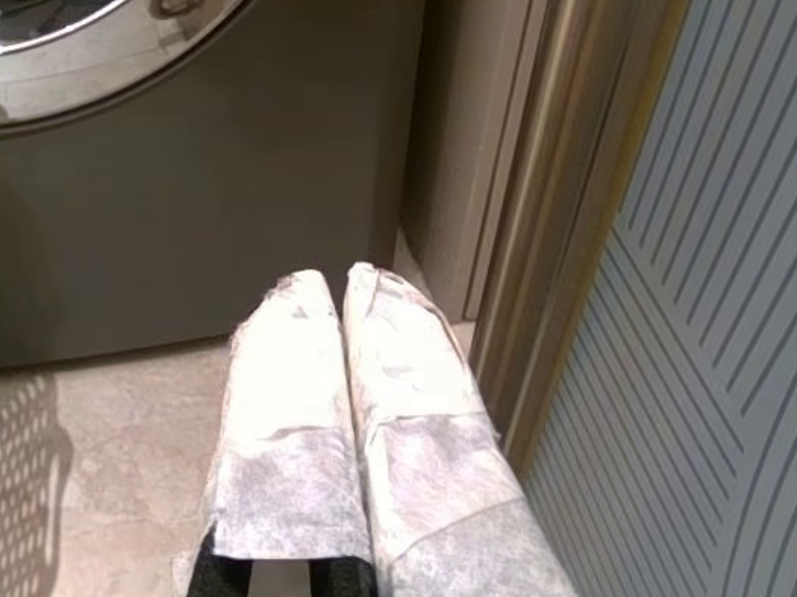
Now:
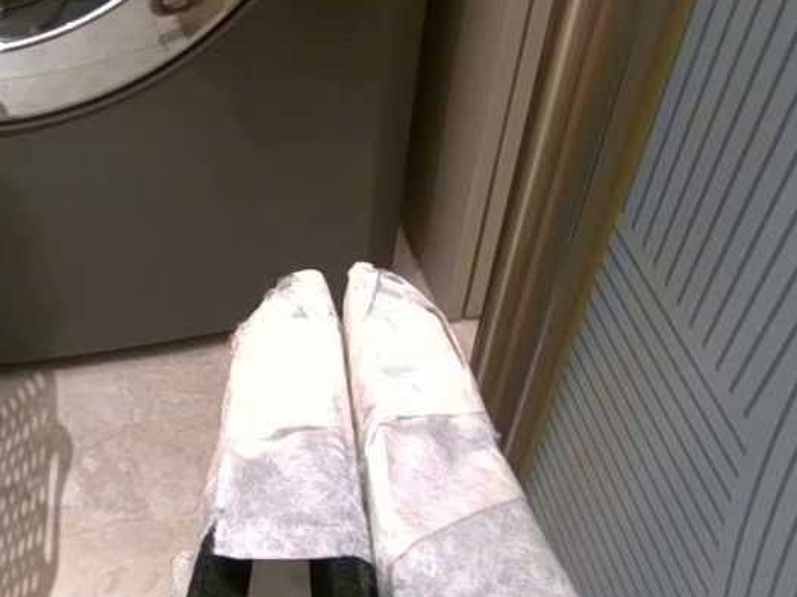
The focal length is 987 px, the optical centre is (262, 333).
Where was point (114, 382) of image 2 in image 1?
[114, 384]
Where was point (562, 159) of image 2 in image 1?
[560, 159]
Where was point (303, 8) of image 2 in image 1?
[302, 10]
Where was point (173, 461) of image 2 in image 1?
[173, 463]
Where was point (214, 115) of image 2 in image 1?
[213, 118]
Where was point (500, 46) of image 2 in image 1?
[499, 48]
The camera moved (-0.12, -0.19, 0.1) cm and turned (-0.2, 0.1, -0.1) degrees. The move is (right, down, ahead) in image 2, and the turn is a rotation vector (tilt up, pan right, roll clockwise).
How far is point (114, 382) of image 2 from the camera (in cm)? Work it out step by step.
Same point in image 1: (114, 384)
Lens distortion: small
Without the rotation = (114, 384) rotated by (0.2, -0.1, 0.1) degrees = (112, 380)
Shift in x = 112 - 114 = -2 px, too small to triangulate
Estimated depth ≈ 92.9 cm
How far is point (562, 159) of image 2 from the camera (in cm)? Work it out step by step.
Same point in image 1: (560, 159)
Lens distortion: small
Without the rotation = (560, 159) rotated by (0.2, -0.1, 0.1) degrees = (559, 156)
Shift in x = 559 - 562 = -3 px, too small to triangulate
Estimated depth ≈ 43.6 cm
